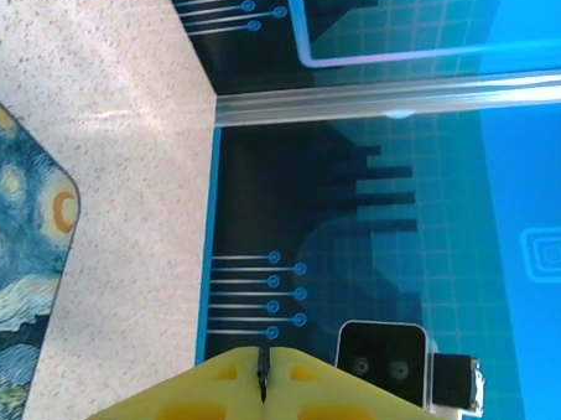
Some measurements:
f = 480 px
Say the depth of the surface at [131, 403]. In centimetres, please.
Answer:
6.8 cm
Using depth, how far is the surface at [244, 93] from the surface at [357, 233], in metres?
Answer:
0.300 m
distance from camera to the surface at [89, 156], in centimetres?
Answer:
38.4 cm
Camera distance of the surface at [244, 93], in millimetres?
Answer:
806 mm
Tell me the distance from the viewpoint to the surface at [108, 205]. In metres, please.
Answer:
0.412 m
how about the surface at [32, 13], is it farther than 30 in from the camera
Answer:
nope
